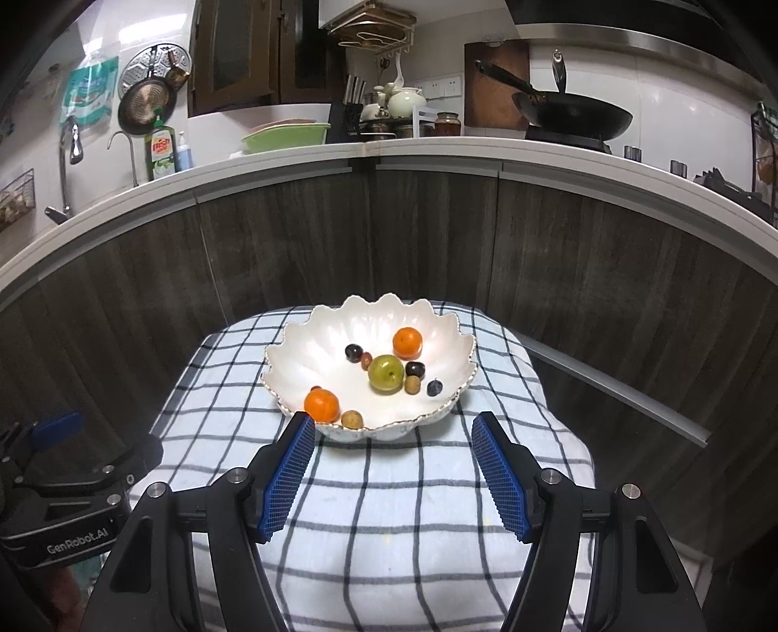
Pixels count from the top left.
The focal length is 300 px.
Is the green fruit seen at column 384, row 372 narrow enough to fit between fingers that open to 2 cm? Reply YES or NO.
NO
In camera-relative terms, what left/right, up/down and forward/back movement carries the white scalloped bowl seen at column 309, row 356 to the position of the blueberry seen at column 352, row 349? [cm]
6.9 cm to the right, 1.1 cm up, 0.2 cm back
depth check: moving the blueberry to the checked cloth seen at column 395, row 538, does it go closer to the camera or farther from it?
Closer
